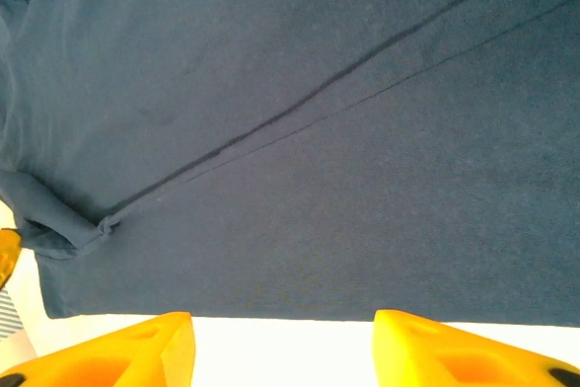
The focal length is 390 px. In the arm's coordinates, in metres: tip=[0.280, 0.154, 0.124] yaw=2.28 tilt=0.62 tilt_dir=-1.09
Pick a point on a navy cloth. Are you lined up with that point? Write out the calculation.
Navy cloth: pixel (342, 133)
Where the gripper would land if it went straight down: (419, 193)
Error right in the image ≈ -0.040 m
Error up in the image ≈ 0.024 m
Image right, in the arm's axes = (cos(yaw), sin(yaw)) = (cos(2.28), sin(2.28)) = (-0.651, 0.759)
Image up, in the arm's axes = (-sin(yaw), cos(yaw)) = (-0.759, -0.651)
Move = error right * image right + error up * image up = -0.040 * (-0.651, 0.759) + 0.024 * (-0.759, -0.651) = (0.008, -0.046) m
Target = tip + move = (0.280, 0.154) + (0.008, -0.046) = (0.288, 0.108) m
Length of the move = sqrt(0.008^2 + (-0.046)^2) = 0.047 m
Lined up (within 0.02 m)? 0.047 >= 0.02, so no
